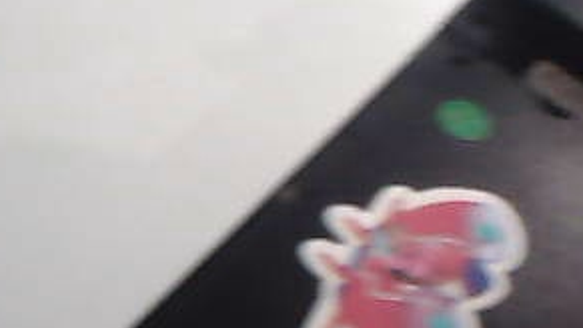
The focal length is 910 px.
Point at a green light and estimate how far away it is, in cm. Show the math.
Position in the image: (459, 115)
Edges: (437, 120), (491, 120)
Size in pixels = 491 − 437 = 54 px
Actual size ≈ 1.2 cm
Distance = focal length × actual size / size in pixels = 910 × 1.2 / 54 = 20.2 cm
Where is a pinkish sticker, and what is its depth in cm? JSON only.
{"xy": [415, 263], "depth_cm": 16.9}
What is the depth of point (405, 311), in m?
0.163
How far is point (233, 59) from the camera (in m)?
0.215
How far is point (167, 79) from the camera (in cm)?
20.6
